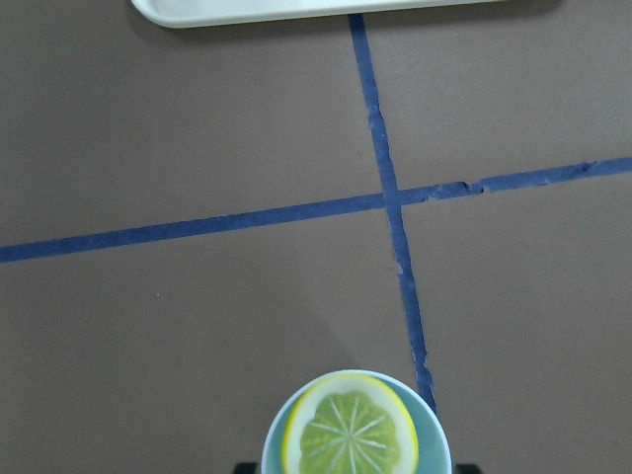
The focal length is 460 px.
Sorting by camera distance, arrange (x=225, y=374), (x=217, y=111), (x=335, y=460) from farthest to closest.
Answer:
(x=217, y=111)
(x=225, y=374)
(x=335, y=460)

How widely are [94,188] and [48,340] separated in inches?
3.76

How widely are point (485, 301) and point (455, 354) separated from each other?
0.037 m

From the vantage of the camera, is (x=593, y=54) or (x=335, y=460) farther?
(x=593, y=54)

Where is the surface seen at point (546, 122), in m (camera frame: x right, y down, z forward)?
(0.150, -0.074, 0.299)

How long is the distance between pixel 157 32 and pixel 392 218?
19.9cm

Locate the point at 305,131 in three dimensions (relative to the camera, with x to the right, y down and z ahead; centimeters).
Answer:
(-0.7, -6.7, 29.5)

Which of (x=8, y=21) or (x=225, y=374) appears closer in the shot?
(x=225, y=374)

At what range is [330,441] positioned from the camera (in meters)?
0.198

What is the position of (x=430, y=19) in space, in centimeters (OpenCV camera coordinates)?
(7.6, -14.7, 30.9)

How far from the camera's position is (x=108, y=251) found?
28.1 centimetres

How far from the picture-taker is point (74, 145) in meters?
0.291

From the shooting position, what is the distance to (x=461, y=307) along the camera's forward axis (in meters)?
0.279

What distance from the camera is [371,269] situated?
11.08 inches

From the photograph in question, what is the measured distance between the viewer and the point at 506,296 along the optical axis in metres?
0.280

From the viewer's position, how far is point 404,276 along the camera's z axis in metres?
0.281

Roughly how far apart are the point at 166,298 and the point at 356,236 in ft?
0.402

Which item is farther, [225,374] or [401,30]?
[401,30]

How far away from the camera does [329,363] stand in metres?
0.272

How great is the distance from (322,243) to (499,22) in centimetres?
19.4

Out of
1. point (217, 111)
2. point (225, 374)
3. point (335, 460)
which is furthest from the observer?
point (217, 111)

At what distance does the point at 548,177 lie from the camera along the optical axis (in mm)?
293

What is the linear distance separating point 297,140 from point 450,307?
5.58 inches
